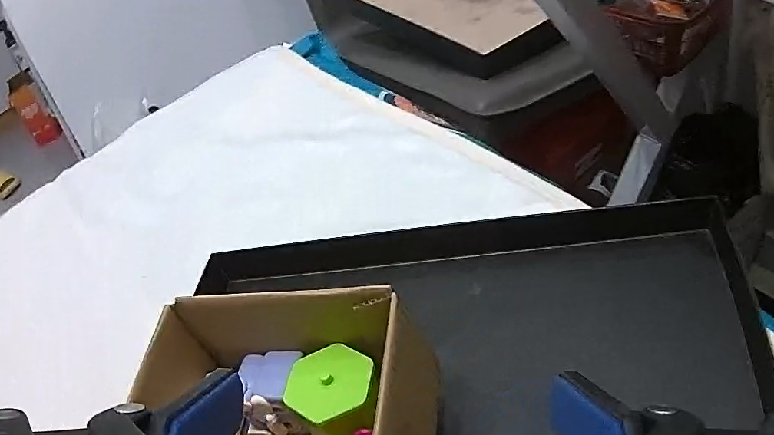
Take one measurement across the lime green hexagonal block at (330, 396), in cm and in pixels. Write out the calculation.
True span: about 5.1 cm
Edges: (307, 421), (369, 357)
Span in pixels = sqrt((369 - 307)^2 + (421 - 357)^2) = 89 px
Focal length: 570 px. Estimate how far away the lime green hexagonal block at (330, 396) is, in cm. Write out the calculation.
Distance = focal length * true span / span in pixels = 570 * 5.1 / 89 = 32.7 cm
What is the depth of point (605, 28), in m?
0.52
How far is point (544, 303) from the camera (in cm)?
38.4
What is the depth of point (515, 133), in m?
0.64
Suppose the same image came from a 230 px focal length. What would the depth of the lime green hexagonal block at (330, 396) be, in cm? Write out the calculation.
Distance = focal length * true span / span in pixels = 230 * 5.1 / 89 = 13.2 cm
